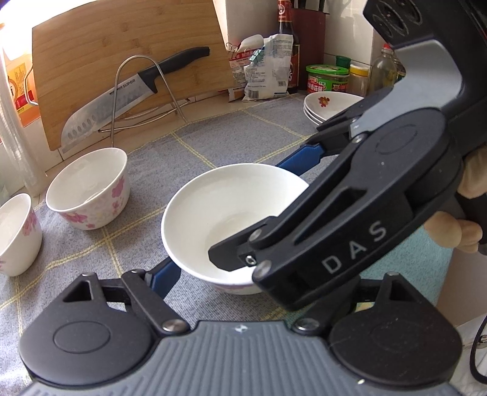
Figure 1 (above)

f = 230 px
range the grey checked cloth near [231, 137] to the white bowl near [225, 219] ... 189 mm
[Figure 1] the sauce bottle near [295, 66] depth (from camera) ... 447 mm
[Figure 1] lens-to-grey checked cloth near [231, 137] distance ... 336 mm
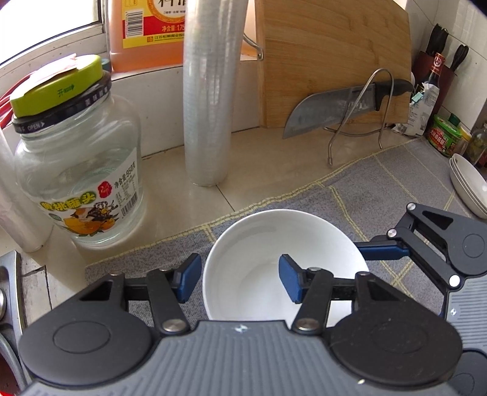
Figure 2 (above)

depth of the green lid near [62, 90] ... 84 mm
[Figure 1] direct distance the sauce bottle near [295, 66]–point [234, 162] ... 338 mm
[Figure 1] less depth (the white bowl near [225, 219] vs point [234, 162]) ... The white bowl near [225, 219]
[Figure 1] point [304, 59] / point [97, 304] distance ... 600 mm
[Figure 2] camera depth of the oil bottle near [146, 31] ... 159 mm
